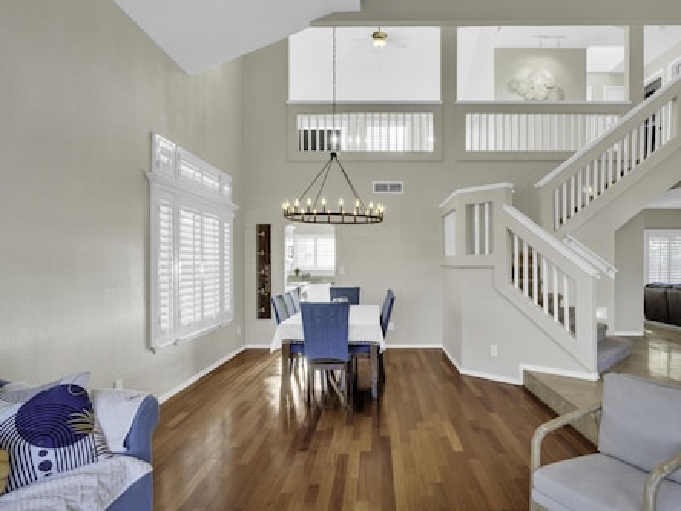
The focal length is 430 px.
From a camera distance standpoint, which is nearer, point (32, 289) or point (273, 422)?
point (32, 289)

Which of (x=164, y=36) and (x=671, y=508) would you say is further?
(x=164, y=36)

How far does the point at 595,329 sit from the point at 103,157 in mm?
4621

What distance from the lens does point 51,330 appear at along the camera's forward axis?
2.96m

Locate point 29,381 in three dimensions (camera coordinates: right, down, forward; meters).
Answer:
(-1.86, 0.76, 2.77)

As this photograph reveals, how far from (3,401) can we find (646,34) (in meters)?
11.2

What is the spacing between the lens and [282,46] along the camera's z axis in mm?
7015

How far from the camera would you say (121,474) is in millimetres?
1937

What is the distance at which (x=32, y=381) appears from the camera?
110 inches

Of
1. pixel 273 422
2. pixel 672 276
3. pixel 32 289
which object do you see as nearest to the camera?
pixel 32 289

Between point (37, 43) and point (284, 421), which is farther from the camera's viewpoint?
point (284, 421)

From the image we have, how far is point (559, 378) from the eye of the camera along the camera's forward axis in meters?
4.12

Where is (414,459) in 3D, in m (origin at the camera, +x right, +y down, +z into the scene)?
(0.52, 1.40, 2.89)

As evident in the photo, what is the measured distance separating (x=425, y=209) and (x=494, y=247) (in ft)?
7.48

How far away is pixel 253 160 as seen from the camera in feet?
23.3

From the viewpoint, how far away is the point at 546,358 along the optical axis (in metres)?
4.34

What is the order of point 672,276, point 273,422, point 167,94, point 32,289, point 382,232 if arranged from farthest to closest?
point 672,276, point 382,232, point 167,94, point 273,422, point 32,289

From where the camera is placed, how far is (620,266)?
255 inches

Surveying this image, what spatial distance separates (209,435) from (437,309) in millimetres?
4242

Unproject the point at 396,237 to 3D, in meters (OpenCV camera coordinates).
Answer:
(0.93, -0.29, 6.88)

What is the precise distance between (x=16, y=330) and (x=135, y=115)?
2.08 meters

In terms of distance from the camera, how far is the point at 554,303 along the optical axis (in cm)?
425

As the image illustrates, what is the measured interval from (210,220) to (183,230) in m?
0.78
